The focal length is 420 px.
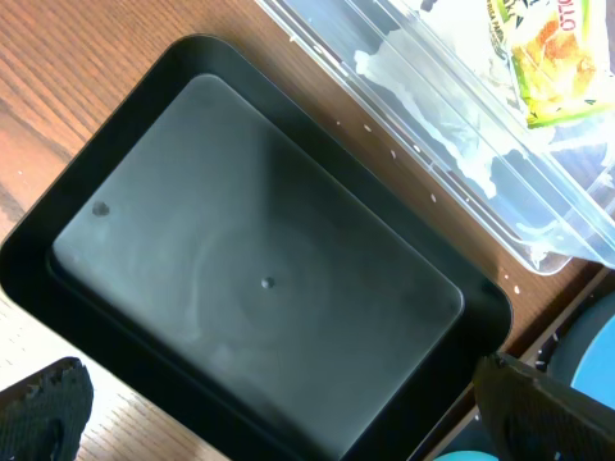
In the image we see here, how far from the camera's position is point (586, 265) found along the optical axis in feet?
1.069

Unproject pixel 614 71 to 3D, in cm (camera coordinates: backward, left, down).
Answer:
(-31.9, -22.5, -11.7)

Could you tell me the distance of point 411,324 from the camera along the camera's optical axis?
30.2 centimetres

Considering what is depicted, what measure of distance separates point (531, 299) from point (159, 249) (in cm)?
27.1

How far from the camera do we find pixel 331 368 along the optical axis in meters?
0.294

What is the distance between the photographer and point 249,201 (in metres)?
0.276

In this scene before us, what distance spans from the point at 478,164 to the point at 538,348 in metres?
0.150

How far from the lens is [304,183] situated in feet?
0.925

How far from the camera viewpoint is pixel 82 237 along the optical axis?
25.8 cm

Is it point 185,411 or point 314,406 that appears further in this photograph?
point 314,406

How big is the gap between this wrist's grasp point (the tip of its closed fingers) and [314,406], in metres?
0.219

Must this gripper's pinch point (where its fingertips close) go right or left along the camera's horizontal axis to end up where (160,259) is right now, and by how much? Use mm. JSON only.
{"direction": "left", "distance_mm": 90}

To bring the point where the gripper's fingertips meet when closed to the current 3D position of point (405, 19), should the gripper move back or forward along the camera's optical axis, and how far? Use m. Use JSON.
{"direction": "forward", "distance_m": 0.086}

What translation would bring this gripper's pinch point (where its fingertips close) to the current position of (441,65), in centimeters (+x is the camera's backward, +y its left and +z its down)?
(-9.7, -6.7, -10.8)

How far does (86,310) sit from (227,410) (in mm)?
115

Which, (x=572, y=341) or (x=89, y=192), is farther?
(x=572, y=341)

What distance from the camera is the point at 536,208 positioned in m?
0.288

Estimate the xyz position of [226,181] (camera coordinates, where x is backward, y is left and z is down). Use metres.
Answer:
(-0.272, 0.054, -0.033)

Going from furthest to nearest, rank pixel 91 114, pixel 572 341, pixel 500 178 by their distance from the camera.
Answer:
1. pixel 572 341
2. pixel 500 178
3. pixel 91 114

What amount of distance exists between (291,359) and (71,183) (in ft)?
0.592

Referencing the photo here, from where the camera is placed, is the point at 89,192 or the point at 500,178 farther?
the point at 500,178

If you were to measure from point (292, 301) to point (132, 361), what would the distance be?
0.110 meters

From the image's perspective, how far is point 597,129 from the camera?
1.028 feet

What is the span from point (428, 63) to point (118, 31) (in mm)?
191

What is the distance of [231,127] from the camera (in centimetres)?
27.1

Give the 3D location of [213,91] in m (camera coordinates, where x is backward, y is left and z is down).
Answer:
(-0.267, 0.062, -0.090)

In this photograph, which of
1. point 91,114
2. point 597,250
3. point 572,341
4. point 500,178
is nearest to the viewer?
point 597,250
